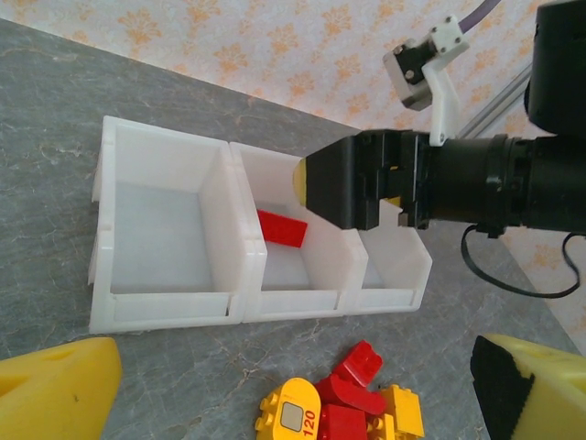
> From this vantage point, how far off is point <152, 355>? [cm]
Point <152, 355> sits about 29.3 centimetres away.
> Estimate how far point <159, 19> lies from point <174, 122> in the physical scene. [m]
Roughly 0.167 metres in a straight line.
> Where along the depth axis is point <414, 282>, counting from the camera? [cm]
Looks like 44.5 centimetres.
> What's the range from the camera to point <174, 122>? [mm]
Roughly 485 millimetres from the viewpoint.
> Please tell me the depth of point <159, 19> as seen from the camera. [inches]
Roughly 20.5 inches from the viewpoint.
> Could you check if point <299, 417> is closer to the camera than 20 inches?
Yes
